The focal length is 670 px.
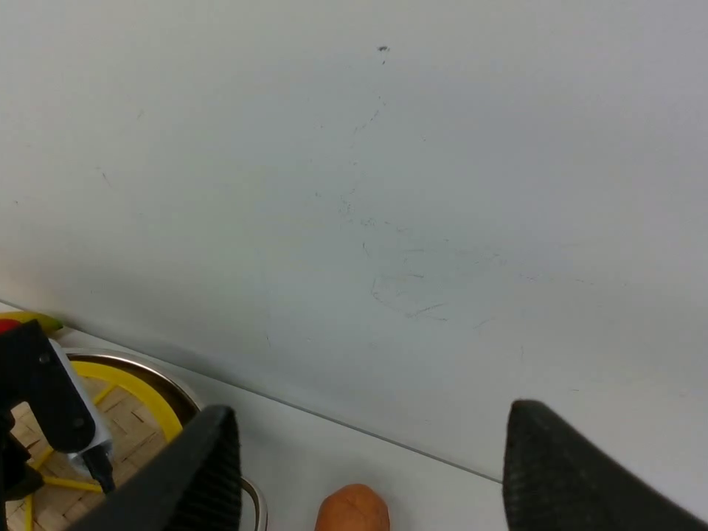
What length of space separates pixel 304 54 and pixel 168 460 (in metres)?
0.311

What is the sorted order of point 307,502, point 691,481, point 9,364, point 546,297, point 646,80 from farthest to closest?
point 307,502
point 691,481
point 546,297
point 9,364
point 646,80

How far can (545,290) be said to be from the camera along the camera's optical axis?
43.0 cm

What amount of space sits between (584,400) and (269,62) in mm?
326

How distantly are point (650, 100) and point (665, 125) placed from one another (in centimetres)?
1.6

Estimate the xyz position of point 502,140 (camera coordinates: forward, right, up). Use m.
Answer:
(0.364, 0.080, 0.068)

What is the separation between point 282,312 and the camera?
546mm

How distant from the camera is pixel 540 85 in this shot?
0.336m

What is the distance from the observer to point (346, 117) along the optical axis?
388 mm

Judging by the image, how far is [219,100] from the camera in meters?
0.410

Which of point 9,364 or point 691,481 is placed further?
point 691,481

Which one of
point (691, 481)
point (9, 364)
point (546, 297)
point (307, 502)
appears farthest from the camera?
point (307, 502)

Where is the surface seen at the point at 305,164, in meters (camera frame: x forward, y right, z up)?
(0.424, -0.031, 0.064)

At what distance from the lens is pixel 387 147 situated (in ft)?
1.289

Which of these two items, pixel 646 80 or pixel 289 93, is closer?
pixel 646 80

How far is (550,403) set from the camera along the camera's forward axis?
0.511 m

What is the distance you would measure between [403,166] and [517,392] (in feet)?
0.718

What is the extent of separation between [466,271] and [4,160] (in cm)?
36.7

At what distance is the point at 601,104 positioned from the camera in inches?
13.05

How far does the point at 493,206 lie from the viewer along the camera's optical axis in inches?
15.63

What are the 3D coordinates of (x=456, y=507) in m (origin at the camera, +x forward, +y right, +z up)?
(0.594, 0.091, -0.215)

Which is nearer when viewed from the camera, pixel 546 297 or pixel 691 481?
pixel 546 297

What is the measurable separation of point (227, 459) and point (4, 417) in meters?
0.342
